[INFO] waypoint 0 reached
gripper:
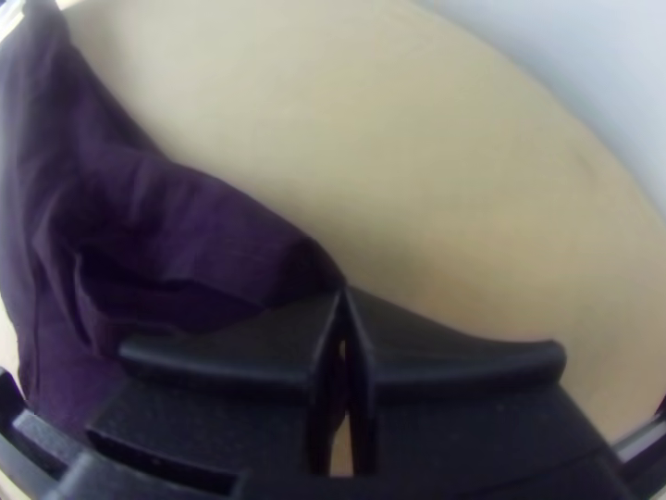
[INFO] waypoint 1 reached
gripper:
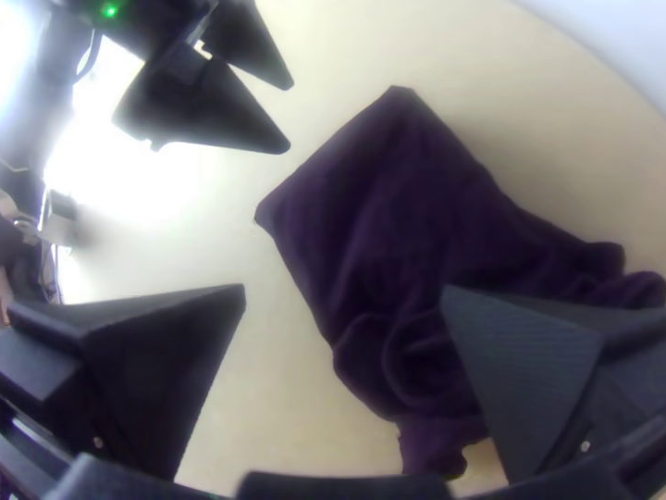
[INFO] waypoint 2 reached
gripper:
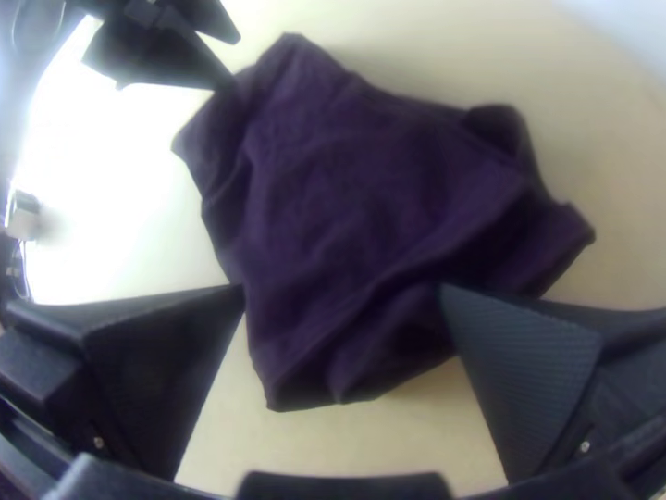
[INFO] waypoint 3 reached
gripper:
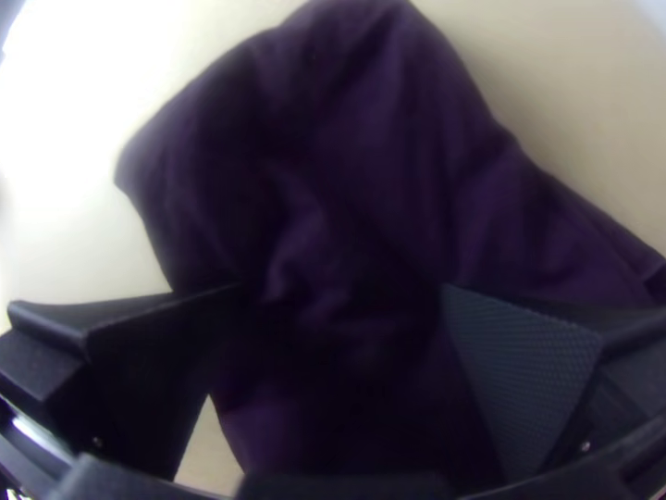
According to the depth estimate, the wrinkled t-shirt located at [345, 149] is 10.5 cm from the camera.
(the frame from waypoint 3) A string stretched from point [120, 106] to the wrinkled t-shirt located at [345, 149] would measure 18.1 cm.
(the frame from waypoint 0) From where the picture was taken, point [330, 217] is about 17.3 cm away.
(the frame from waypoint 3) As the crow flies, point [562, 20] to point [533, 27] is 3.3 cm.
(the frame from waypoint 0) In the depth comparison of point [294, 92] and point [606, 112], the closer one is point [294, 92].
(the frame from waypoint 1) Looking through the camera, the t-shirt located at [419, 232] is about 18.2 cm away.
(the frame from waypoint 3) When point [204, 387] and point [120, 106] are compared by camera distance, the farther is point [120, 106].
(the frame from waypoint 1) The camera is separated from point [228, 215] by 30.2 cm.
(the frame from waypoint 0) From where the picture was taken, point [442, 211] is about 17.5 cm away.
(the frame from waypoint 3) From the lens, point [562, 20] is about 12.5 cm away.
